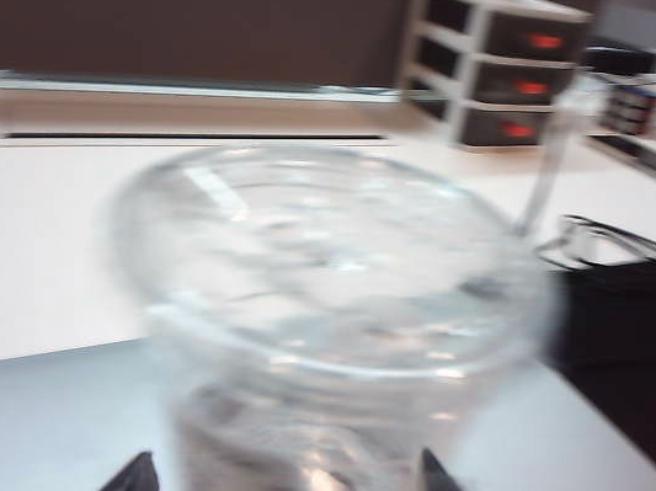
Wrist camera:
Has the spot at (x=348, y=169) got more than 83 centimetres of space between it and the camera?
no
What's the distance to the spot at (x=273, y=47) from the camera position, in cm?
Depth: 65.3 centimetres.
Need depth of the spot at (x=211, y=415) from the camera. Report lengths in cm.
About 22.1 centimetres.
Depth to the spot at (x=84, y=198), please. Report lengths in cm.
Maybe 40.1 centimetres.
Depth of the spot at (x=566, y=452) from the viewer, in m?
The camera is 0.235 metres from the spot at (x=566, y=452).
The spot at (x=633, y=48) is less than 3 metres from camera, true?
yes
